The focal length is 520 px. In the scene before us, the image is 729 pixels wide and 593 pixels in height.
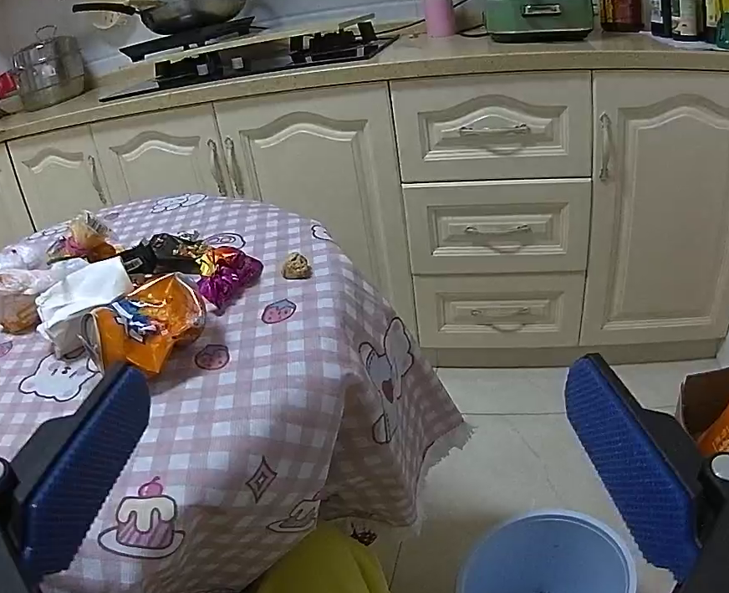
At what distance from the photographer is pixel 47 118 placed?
3.911ft

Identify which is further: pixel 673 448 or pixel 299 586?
pixel 299 586

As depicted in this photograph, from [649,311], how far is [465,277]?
46.3cm

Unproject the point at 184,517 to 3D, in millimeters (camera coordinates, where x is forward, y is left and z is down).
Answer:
(257, 98, 126)

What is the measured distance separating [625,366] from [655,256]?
0.33 metres

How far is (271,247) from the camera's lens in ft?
1.65

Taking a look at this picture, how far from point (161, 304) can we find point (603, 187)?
35.31 inches

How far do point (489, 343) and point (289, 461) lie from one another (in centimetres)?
100.8

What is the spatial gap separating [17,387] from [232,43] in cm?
99.9

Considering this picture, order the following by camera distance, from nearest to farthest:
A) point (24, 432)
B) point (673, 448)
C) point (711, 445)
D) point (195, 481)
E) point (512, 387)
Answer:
1. point (673, 448)
2. point (195, 481)
3. point (24, 432)
4. point (711, 445)
5. point (512, 387)

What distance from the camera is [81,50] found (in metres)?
1.62

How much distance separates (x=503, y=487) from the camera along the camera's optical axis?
1014 millimetres

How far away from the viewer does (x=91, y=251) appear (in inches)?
18.66

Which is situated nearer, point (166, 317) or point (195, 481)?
point (195, 481)

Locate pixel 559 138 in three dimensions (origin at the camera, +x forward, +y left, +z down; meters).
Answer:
(0.932, -0.387, -0.301)

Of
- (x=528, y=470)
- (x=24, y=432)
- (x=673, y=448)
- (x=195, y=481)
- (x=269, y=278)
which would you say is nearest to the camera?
(x=673, y=448)

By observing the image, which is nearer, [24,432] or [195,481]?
[195,481]

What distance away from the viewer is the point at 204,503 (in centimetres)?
26.6

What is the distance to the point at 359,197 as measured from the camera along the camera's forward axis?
110.9 cm

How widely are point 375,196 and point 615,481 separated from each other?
103.7 centimetres

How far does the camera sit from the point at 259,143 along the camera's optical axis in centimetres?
108.9

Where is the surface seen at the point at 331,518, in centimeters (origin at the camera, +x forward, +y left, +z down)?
(48.5, 3.2, 22.5)

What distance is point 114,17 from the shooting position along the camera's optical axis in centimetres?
150.5
